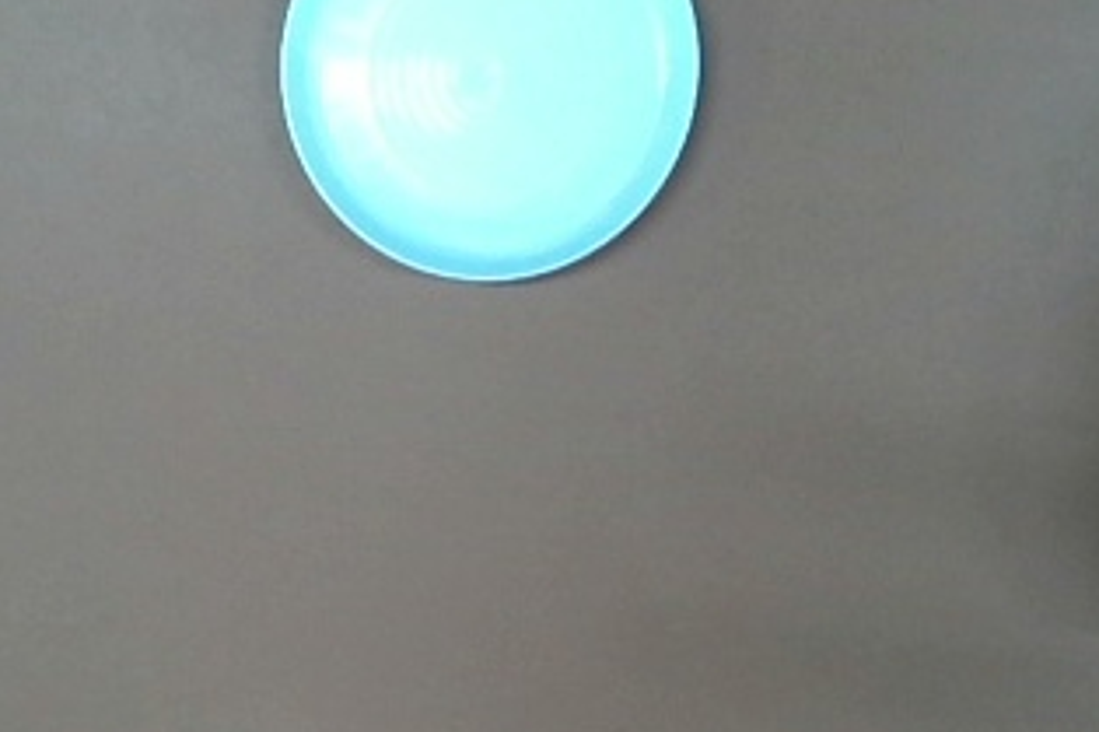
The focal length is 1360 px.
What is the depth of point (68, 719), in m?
0.69
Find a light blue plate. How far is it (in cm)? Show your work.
Pixel: (491, 22)
Endpoints: (281, 64), (698, 64)
Span in the image = 698 - 281 = 417 px
True span ≈ 18.5 cm
Distance = focal length * true span / span in the image = 1360 * 18.5 / 417 = 60.3 cm
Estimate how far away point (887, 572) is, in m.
0.64
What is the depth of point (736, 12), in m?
0.60
